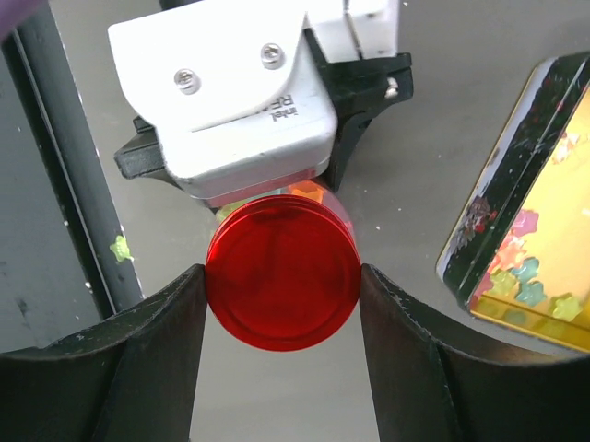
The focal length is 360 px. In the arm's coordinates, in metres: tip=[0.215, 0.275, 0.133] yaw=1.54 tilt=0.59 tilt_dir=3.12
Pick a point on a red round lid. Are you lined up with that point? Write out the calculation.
Red round lid: at (283, 266)
Spot straight below the gripper: (285, 272)
Offset right in the picture ~ -0.001 m
Offset up in the picture ~ 0.004 m
Picture right, in the arm's axes = (cos(yaw), sin(yaw)) = (cos(1.54), sin(1.54)) = (0.031, 1.000)
Picture up, in the arm's axes = (-sin(yaw), cos(yaw)) = (-1.000, 0.031)
Move = offset right * picture right + offset up * picture up = -0.001 * (0.031, 1.000) + 0.004 * (-1.000, 0.031) = (-0.004, -0.001) m
Goal = tip + move = (0.215, 0.275) + (-0.004, -0.001) = (0.211, 0.274) m
Length of the move = sqrt((-0.004)**2 + (-0.001)**2) = 0.004 m
Lined up (within 0.02 m)? 0.004 < 0.02, so yes
